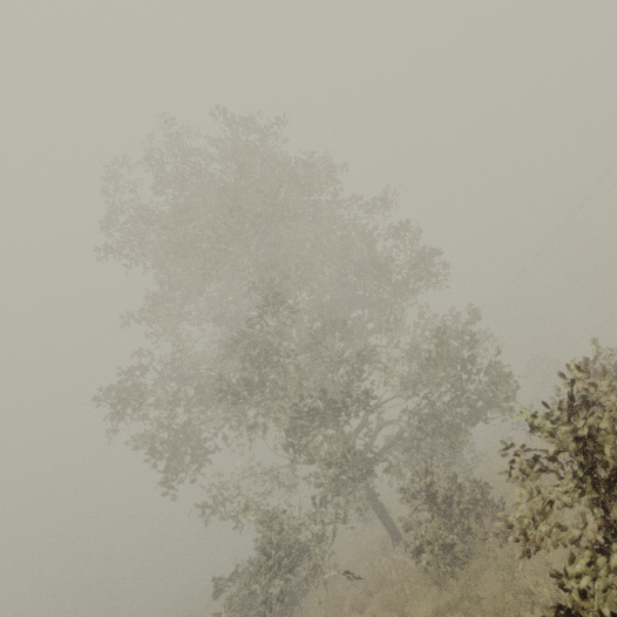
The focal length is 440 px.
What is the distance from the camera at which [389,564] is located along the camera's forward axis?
49.1 feet

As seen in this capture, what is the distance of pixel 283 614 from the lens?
17.5 m

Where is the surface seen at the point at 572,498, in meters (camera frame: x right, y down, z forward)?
(3.05, 2.14, 5.21)

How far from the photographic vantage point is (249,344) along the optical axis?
605 inches

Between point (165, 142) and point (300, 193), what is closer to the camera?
point (300, 193)

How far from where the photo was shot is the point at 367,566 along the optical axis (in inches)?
640

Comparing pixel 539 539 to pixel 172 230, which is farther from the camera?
pixel 172 230

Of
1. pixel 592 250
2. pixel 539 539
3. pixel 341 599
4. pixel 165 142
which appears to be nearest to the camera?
pixel 539 539

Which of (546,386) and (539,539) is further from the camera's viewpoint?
(546,386)

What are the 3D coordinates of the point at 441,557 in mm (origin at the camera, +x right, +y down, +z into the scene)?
(3306, 6016, 11463)

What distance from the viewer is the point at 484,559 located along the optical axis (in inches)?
448

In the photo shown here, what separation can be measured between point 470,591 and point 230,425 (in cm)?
1197

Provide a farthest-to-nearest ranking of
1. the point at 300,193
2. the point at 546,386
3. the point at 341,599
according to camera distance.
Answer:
1. the point at 546,386
2. the point at 300,193
3. the point at 341,599

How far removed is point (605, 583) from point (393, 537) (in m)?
14.6

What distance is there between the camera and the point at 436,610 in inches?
410

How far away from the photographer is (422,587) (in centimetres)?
1226
